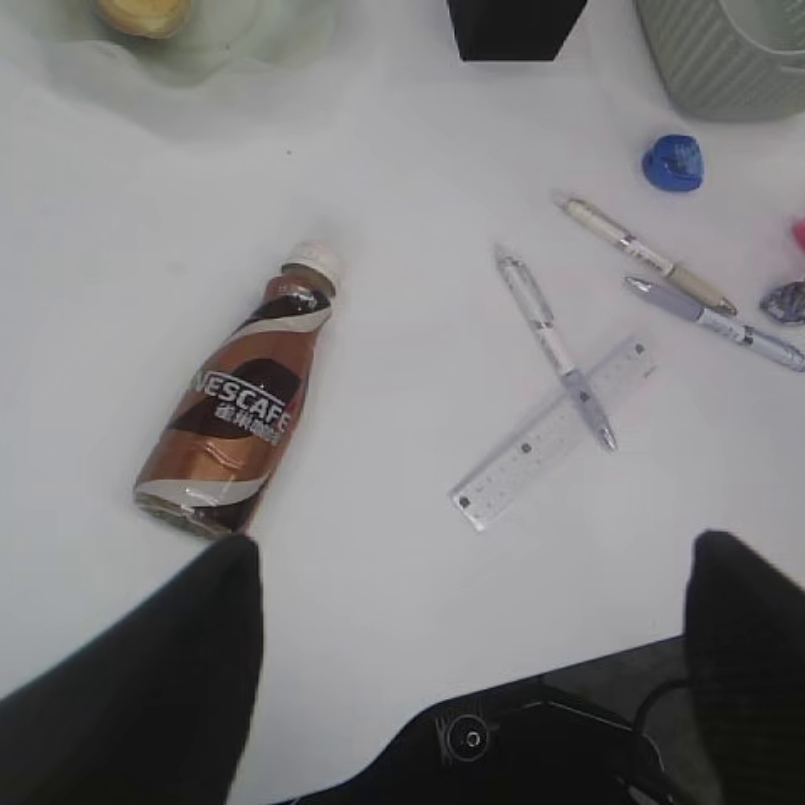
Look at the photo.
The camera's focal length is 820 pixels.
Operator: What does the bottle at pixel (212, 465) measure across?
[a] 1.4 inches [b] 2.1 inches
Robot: b
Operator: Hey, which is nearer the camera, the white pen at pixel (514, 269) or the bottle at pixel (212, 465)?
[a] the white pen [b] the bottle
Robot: b
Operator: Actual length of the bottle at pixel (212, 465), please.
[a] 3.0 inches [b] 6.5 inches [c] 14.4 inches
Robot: b
